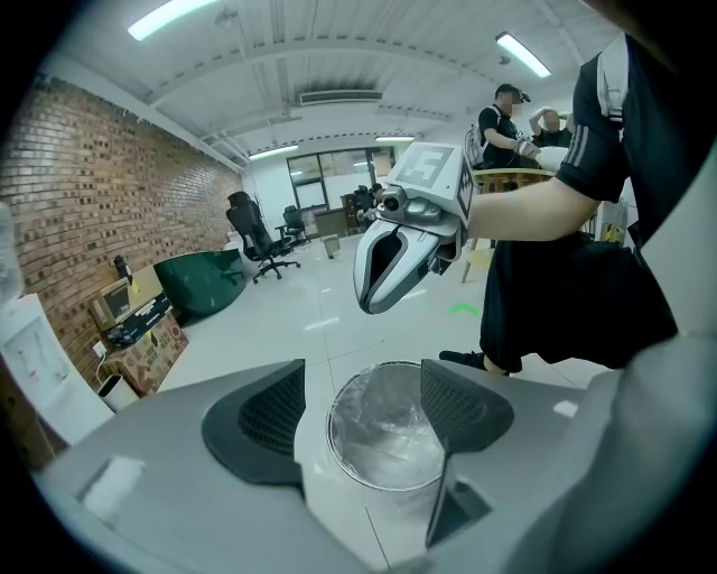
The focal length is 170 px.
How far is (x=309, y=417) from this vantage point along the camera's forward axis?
50.2cm

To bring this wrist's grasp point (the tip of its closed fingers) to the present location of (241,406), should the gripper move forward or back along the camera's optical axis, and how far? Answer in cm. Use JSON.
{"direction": "back", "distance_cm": 6.9}

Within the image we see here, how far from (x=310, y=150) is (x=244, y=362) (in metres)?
4.868

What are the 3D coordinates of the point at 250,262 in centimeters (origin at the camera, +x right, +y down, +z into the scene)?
(-156.2, -27.4, 212.0)

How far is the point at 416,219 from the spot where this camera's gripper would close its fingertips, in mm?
145

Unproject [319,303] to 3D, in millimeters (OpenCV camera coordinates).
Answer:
(-322, 161, 1274)

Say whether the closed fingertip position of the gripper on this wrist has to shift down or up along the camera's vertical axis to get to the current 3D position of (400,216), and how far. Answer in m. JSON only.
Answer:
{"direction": "up", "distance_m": 0.128}

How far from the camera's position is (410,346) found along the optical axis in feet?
2.440

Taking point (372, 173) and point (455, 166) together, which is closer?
point (455, 166)

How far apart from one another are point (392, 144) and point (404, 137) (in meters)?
0.414

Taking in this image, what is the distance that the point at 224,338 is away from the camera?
1.002 meters

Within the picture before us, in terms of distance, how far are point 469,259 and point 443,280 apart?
40.4 cm

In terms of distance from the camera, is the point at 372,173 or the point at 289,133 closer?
the point at 289,133

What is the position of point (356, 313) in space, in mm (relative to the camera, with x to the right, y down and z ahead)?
(-32, 199, 1073)

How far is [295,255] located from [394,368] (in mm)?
3180

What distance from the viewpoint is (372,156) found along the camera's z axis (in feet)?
13.646

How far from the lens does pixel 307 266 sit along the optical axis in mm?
2285

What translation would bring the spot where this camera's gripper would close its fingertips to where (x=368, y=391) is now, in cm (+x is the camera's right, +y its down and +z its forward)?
(0.6, 18.4, 21.9)

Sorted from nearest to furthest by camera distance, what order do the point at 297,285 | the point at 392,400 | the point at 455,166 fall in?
the point at 455,166 < the point at 392,400 < the point at 297,285

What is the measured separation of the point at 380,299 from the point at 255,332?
1.199m

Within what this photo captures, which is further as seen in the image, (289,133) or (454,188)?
(289,133)

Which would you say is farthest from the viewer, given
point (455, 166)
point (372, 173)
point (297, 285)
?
point (372, 173)

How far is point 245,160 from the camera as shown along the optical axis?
3.082 m

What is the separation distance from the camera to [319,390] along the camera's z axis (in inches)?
23.88

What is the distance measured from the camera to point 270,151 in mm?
3216

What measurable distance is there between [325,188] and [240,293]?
3.599m

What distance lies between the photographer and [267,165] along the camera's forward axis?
11.463ft
